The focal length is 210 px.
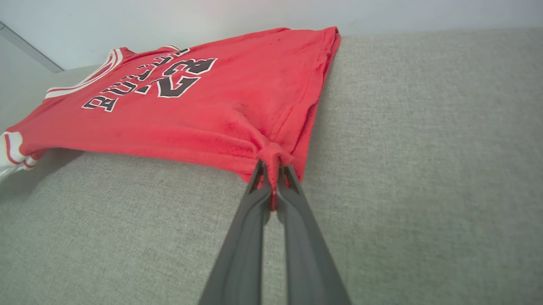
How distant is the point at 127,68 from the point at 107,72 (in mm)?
38

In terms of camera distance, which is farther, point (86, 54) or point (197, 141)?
point (86, 54)

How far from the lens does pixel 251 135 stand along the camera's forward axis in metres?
0.142

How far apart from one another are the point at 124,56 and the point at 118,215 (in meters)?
0.326

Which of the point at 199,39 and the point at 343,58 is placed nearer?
the point at 343,58

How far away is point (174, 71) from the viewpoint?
265 mm

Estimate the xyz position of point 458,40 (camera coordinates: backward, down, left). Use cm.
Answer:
(-19.6, -10.9, -18.7)

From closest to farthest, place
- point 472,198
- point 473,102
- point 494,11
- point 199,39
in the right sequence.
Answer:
point 472,198
point 473,102
point 494,11
point 199,39

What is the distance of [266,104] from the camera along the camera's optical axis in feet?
0.573

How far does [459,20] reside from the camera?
335 millimetres

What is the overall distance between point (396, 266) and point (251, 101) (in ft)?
0.501

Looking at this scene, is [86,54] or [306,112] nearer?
[306,112]

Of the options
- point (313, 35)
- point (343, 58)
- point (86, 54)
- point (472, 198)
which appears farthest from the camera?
point (86, 54)

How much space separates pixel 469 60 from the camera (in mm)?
177

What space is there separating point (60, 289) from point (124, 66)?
0.317m

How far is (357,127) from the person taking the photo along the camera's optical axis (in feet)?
0.530

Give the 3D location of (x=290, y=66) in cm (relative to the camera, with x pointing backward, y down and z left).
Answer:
(-21.3, -8.6, -2.0)

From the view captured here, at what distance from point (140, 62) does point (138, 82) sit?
3.46 inches

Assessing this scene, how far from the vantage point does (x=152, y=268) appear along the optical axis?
14.0cm

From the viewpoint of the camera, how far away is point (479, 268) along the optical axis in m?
0.102

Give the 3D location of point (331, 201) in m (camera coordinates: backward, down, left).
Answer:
(-0.137, 0.034, -0.040)

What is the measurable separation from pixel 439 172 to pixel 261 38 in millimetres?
262

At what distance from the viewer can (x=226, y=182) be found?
161 millimetres
